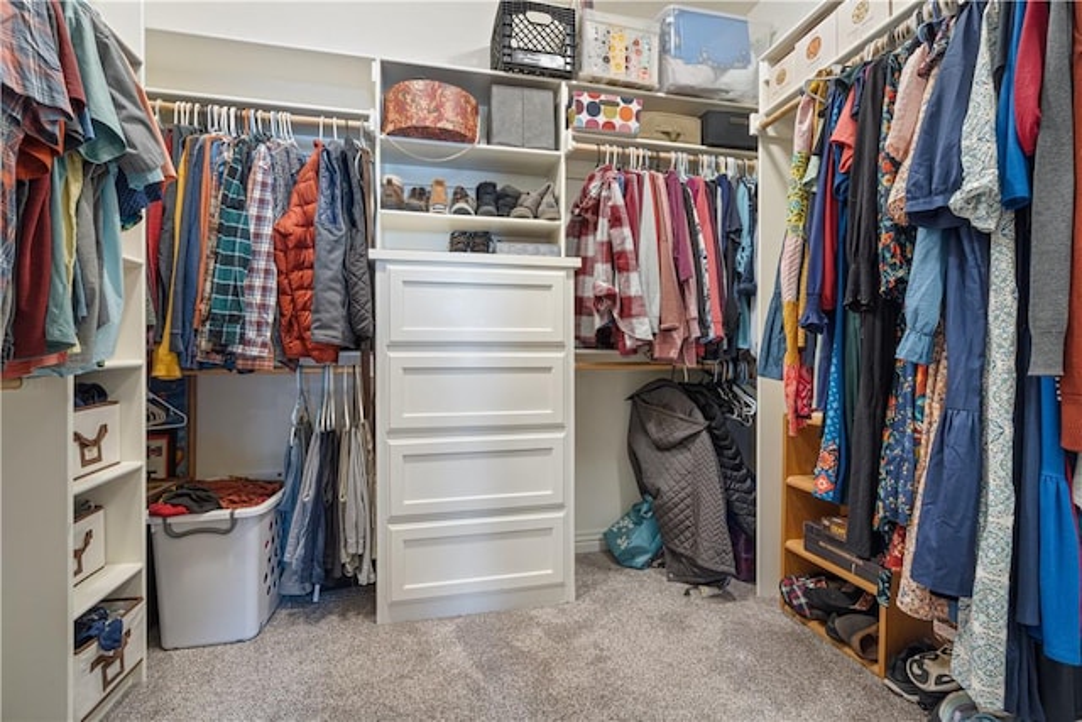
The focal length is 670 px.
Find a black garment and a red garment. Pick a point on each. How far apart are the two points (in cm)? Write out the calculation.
Black garment: at (869, 318), depth ~ 167.4 cm
Red garment: at (832, 203), depth ~ 181.6 cm
Offset across the image ~ 32.2 cm
Depth offset = 181.6 - 167.4 = 14.2 cm
Total distance = sqrt(offset across the image**2 + depth offset**2) = sqrt(32.2**2 + 14.2**2) = 35.2 cm
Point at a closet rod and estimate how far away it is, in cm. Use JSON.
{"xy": [264, 112], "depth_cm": 244.2}
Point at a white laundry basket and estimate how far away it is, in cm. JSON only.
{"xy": [215, 574], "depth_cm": 210.3}
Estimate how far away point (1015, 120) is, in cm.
136.9
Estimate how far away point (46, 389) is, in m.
1.604
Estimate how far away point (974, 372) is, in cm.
143.0
